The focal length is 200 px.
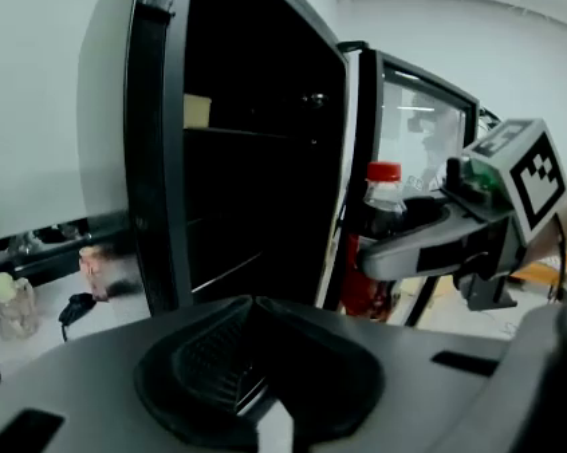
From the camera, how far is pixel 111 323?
0.458 meters

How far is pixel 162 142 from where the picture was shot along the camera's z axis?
9.8 cm

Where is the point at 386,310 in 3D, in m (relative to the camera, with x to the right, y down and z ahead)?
(0.100, 0.081, 0.185)

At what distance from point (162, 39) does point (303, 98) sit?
300 mm

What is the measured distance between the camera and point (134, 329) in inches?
2.37

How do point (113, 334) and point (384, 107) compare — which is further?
point (384, 107)

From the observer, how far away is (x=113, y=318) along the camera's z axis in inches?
18.63

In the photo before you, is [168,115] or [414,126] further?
[414,126]

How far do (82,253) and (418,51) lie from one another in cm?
288.9

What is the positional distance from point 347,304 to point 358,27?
8.846ft

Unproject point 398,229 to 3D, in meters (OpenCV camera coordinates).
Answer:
(0.098, 0.005, 0.166)

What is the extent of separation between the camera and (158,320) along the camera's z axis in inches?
2.75

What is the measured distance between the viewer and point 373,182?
6.57 inches

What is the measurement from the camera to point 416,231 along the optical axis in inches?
5.70

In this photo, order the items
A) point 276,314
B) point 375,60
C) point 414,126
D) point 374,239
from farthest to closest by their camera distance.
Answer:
1. point 414,126
2. point 375,60
3. point 374,239
4. point 276,314

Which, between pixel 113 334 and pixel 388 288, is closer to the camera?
pixel 113 334

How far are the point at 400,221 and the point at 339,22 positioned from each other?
8.902 feet

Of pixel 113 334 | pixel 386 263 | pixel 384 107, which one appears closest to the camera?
pixel 113 334

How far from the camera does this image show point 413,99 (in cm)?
34.7

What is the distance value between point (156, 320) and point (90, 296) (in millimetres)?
692

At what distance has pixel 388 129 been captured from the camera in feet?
1.169

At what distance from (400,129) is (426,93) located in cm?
11.3

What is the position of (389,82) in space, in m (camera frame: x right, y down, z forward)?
(0.209, -0.260, 0.308)
